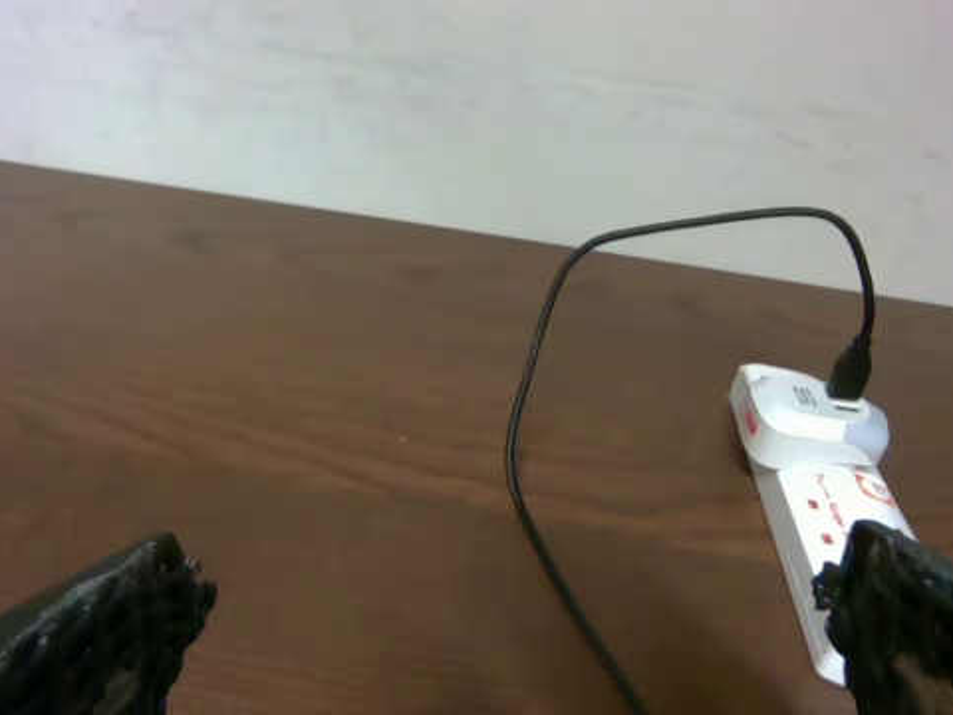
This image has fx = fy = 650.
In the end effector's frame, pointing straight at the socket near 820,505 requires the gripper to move down.
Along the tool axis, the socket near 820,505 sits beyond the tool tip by 18.5 centimeters.
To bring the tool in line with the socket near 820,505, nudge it right.
